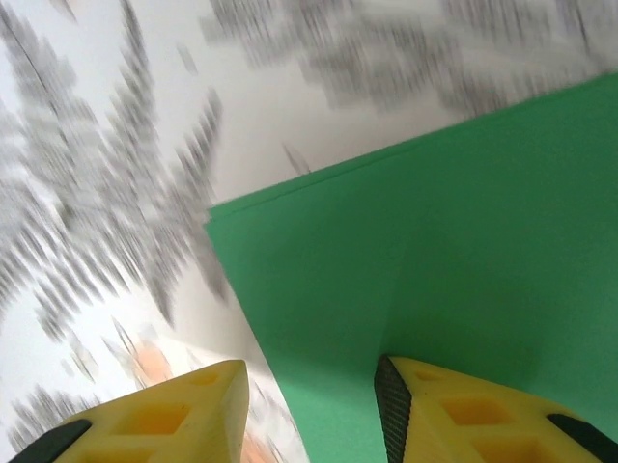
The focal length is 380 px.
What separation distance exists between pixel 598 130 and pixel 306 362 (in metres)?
0.08

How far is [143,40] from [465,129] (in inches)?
2.78

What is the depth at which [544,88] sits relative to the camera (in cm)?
6.7

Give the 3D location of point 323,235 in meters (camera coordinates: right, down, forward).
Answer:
(0.003, 0.001, 0.086)

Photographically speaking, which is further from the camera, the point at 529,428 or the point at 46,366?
the point at 46,366

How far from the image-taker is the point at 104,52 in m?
0.08

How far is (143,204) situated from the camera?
0.10m

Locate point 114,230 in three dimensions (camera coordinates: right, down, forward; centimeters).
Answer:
(-5.2, 0.0, 9.9)

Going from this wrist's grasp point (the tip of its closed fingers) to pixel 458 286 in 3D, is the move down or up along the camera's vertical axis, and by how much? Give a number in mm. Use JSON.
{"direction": "up", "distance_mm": 23}

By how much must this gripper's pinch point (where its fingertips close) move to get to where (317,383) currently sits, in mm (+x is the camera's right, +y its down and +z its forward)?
(0, 5, 6)

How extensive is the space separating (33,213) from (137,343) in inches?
1.84

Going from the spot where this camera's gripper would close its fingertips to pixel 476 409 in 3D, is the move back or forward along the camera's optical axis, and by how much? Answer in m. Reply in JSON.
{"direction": "back", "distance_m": 0.021}

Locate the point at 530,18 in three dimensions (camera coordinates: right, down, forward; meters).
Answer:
(0.038, -0.037, 0.064)

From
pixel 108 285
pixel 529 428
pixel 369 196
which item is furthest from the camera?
pixel 108 285

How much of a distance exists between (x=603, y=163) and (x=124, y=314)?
12.0 cm

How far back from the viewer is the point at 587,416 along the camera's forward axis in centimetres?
8.5

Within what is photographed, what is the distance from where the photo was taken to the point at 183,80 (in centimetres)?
8.2

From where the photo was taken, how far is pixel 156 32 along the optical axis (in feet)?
0.26

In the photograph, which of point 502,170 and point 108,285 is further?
point 108,285

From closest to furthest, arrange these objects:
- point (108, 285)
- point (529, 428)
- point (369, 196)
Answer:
point (529, 428) → point (369, 196) → point (108, 285)

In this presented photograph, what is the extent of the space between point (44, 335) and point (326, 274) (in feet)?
0.32

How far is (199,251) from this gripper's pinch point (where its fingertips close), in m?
0.04

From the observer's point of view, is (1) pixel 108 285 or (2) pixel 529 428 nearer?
(2) pixel 529 428

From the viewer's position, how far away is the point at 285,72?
0.251 ft

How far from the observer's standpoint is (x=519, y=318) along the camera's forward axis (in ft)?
0.27

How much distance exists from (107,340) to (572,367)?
12.3 cm

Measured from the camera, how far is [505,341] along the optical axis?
8.4cm
